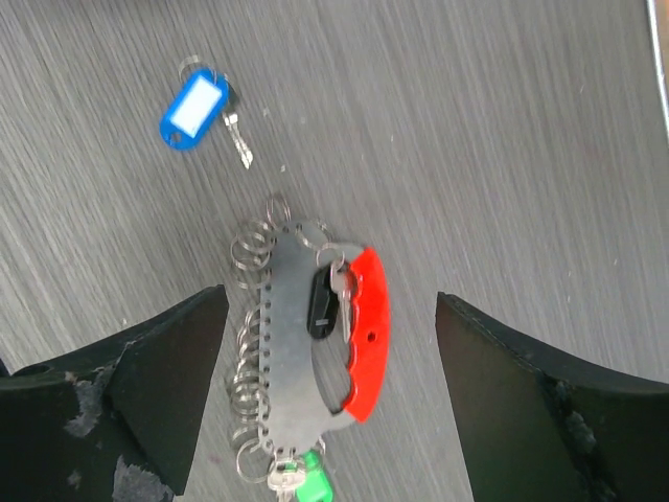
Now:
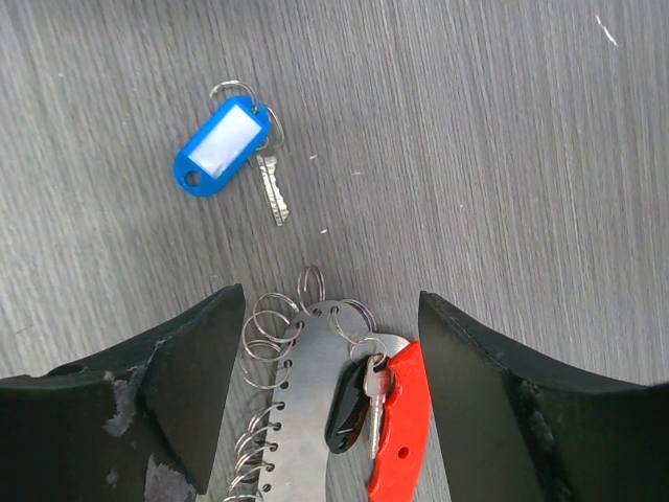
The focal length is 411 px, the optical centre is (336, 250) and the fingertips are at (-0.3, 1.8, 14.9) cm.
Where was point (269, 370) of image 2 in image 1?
[254, 279]
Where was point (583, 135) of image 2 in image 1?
[489, 70]
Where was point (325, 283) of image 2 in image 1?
[290, 208]
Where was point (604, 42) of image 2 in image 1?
out of view
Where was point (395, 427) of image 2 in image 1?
[362, 316]
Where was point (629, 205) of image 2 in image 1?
[538, 124]
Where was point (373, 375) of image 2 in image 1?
[337, 276]
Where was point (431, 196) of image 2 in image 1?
[366, 133]
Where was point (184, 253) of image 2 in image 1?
[177, 195]
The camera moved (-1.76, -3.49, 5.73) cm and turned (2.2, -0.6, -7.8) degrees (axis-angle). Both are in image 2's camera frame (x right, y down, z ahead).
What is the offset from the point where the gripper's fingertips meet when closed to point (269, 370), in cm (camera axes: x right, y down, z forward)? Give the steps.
In image 1: (254, 279)
Lens distortion: small
Without the rotation = (254, 279) rotated by (-2.2, 0.6, 7.8) degrees = (254, 284)
Disparity in y = 284 - 370 = -86 px
Pixels from centre = 284 - 250 = 34 px
Depth = (focal length × move down - pixels from centre × move ahead) / disparity = (411 × (-3.49) - 34 × 5.73) / (-86) = (-1434.39 - 194.82) / (-86) = -1629.21 / (-86) = 18.9 cm
Right of the camera = (x - centre x) × depth / focal length = (269 - 336) × 18.9 / 411 = -3.1 cm
Down from the camera = (y - centre y) × depth / focal length = (370 - 250) × 18.9 / 411 = 5.5 cm
Offset = (right, down, depth) - fingertips = (-3.1, 5.5, 18.9) - (-0.3, 1.8, 14.9) = (-2.8, 3.7, 4.0) cm
Between the fingers? no
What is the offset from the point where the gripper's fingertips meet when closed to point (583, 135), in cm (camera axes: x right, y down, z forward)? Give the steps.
In image 1: (489, 70)
Lens distortion: small
Without the rotation = (489, 70) rotated by (-2.2, 0.6, 7.8) degrees = (513, 110)
Disparity in x = 513 - 583 = -70 px
Pixels from centre = 513 - 336 = 177 px
Depth = (focal length × move right - pixels from centre × move ahead) / disparity = (411 × (-1.76) - 177 × 5.73) / (-70) = (-723.36 - 1014.21) / (-70) = -1737.57 / (-70) = 24.8 cm
Right of the camera ≈ 15.2 cm
Down from the camera ≈ -7.0 cm
Offset = (right, down, depth) - fingertips = (15.2, -7.0, 24.8) - (-0.3, 1.8, 14.9) = (15.5, -8.8, 9.9) cm
Between the fingers? no
